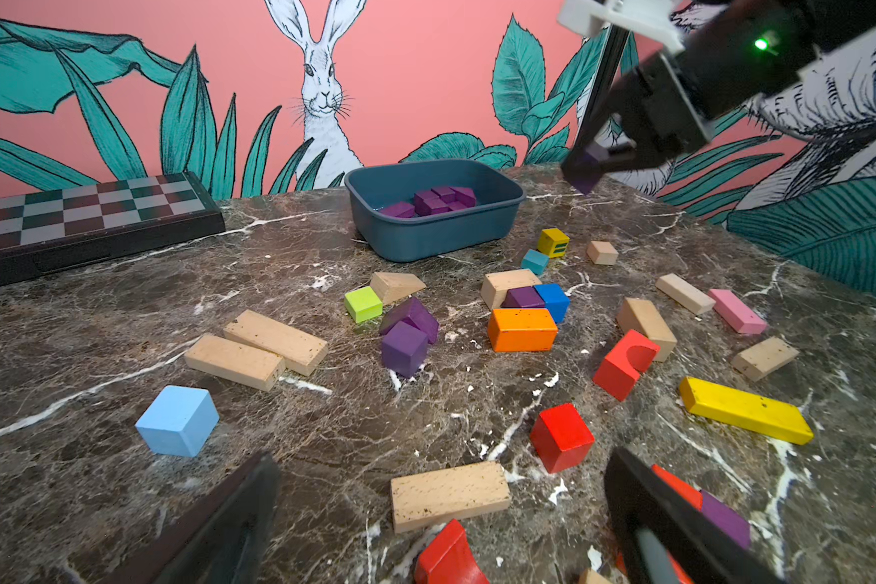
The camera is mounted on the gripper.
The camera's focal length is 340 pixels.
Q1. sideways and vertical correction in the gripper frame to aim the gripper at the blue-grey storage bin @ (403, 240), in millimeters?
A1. left 43 mm, down 57 mm

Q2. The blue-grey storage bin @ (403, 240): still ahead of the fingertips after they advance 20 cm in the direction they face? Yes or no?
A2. yes

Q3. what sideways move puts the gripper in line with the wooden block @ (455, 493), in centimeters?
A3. right 1.0 cm

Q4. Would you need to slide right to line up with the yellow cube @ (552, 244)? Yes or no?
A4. yes

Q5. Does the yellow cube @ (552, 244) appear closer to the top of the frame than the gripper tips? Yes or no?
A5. yes

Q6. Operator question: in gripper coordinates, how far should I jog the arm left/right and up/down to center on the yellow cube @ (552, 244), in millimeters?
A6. right 155 mm, down 83 mm

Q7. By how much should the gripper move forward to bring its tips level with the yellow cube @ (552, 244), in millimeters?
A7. 366 mm

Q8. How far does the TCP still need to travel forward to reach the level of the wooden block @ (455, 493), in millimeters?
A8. 68 mm

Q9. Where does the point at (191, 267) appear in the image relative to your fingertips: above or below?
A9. above

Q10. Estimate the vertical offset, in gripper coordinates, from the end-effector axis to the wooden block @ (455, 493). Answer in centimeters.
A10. down 12.1 cm

